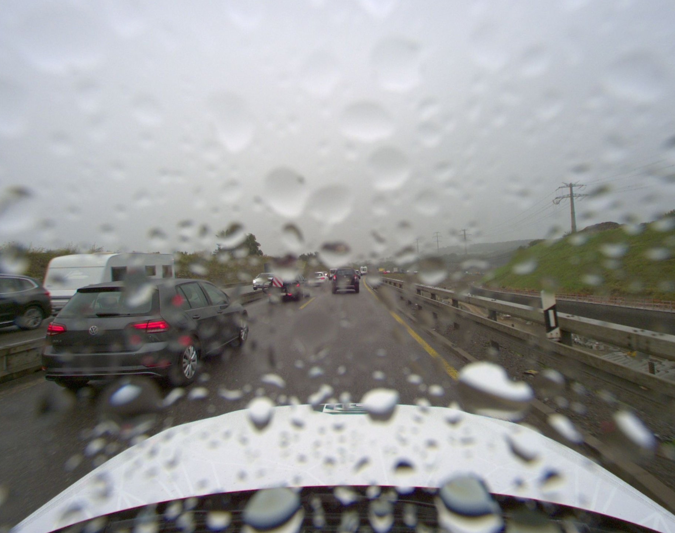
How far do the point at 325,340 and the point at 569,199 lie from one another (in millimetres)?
5066

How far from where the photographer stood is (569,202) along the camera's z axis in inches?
153

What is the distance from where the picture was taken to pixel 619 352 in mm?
45110

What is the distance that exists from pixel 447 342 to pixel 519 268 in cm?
293

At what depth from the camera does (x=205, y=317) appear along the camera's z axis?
5459 mm

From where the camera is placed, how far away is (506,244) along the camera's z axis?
415 cm

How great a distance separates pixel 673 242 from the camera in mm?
63259

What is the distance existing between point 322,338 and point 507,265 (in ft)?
15.3

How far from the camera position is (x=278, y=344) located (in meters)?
7.32

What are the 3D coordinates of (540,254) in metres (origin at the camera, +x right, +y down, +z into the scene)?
(2.28, -0.13, 4.01)

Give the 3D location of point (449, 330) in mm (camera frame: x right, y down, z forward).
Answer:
(2500, 1405, 7984)

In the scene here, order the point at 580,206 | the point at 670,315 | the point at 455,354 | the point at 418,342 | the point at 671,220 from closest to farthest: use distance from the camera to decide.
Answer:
the point at 580,206, the point at 455,354, the point at 418,342, the point at 670,315, the point at 671,220

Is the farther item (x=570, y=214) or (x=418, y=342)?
(x=418, y=342)

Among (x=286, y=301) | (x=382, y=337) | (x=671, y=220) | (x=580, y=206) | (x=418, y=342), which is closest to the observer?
(x=580, y=206)

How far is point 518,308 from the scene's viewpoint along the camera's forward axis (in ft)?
13.4

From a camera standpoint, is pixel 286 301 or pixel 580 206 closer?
pixel 580 206

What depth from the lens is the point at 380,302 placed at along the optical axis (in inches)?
622

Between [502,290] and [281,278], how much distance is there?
13578 mm

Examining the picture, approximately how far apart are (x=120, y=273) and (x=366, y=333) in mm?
11254

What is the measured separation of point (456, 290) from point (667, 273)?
68.5m

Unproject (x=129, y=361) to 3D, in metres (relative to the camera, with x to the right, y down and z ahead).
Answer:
(-2.27, 1.03, 3.90)

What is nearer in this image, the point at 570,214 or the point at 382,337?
the point at 570,214

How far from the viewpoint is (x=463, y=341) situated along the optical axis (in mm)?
6772
